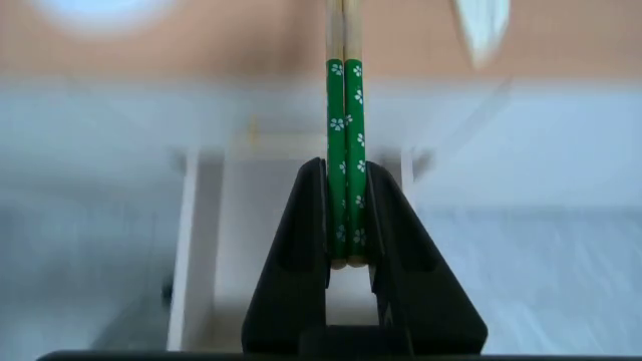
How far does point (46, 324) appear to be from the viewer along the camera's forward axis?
0.91 metres

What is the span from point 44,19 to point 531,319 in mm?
1156

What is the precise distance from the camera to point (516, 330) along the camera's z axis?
35.55 inches

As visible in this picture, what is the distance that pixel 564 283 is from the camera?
3.031ft

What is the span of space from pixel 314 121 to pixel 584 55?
24.6 cm

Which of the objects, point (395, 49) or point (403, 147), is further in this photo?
point (403, 147)

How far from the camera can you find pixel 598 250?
938mm

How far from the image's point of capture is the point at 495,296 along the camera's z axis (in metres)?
0.92

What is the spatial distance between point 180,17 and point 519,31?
0.28 m

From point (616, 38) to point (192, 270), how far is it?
0.55m

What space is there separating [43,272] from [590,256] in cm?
157.5

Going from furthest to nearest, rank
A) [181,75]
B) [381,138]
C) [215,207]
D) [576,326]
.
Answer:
1. [576,326]
2. [215,207]
3. [381,138]
4. [181,75]

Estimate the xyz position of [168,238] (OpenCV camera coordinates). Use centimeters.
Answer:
(-44.3, 17.2, 95.6)

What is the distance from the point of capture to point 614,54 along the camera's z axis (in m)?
0.27

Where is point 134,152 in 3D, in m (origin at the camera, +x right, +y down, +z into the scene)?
(-0.255, -0.036, 0.452)

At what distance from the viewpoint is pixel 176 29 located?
0.847 ft

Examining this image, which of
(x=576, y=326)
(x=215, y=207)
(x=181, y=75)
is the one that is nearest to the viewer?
(x=181, y=75)

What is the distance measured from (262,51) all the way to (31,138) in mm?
332

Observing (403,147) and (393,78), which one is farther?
(403,147)

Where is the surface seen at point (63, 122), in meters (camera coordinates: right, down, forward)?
(-0.273, -0.060, 0.348)

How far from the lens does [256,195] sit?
2.086 ft

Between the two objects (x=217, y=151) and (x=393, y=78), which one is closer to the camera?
(x=393, y=78)

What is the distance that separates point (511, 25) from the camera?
26.8 cm
